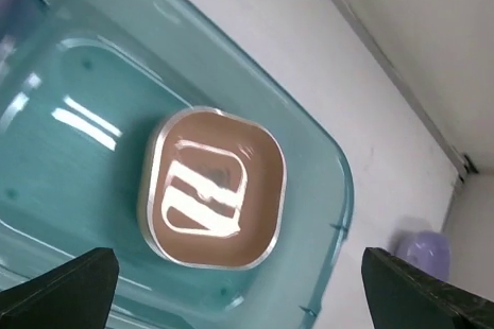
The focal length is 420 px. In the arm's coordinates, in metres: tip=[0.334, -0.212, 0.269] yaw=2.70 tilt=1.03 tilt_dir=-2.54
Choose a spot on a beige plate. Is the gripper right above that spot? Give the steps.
Beige plate: pixel (214, 178)
Spot straight below the gripper: (50, 218)
Offset right in the image ≈ 0.141 m
Offset up in the image ≈ 0.034 m
Image right, in the arm's axes = (cos(yaw), sin(yaw)) = (cos(2.70), sin(2.70)) = (-0.904, 0.427)
Image up, in the arm's axes = (-sin(yaw), cos(yaw)) = (-0.427, -0.904)
Move = offset right · image right + offset up · image up = 0.141 · (-0.904, 0.427) + 0.034 · (-0.427, -0.904) = (-0.142, 0.029) m
Goal = tip + move = (0.334, -0.212) + (-0.142, 0.029) = (0.192, -0.183) m
Length of the move = √((-0.142)² + 0.029²) = 0.145 m
Lined up (within 0.02 m)? 0.145 ≥ 0.02, so no
